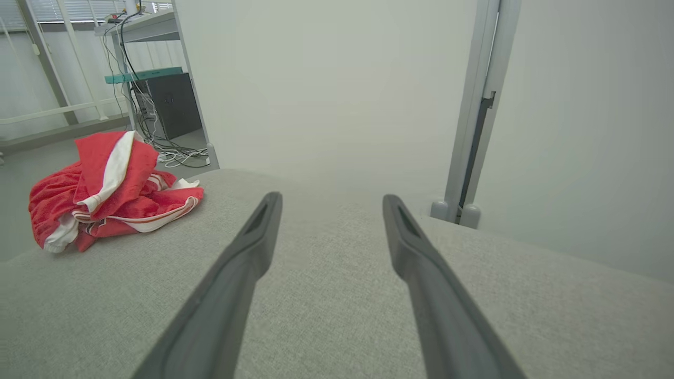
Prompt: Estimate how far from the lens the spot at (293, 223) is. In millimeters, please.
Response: ~365 millimeters

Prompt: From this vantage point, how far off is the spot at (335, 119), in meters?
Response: ~0.724 meters

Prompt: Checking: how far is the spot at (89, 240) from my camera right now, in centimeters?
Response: ~33.4 centimeters

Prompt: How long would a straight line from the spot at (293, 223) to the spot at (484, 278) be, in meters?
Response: ~0.241 meters

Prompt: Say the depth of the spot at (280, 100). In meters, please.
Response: ~0.809 meters

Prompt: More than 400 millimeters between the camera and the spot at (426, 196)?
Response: yes

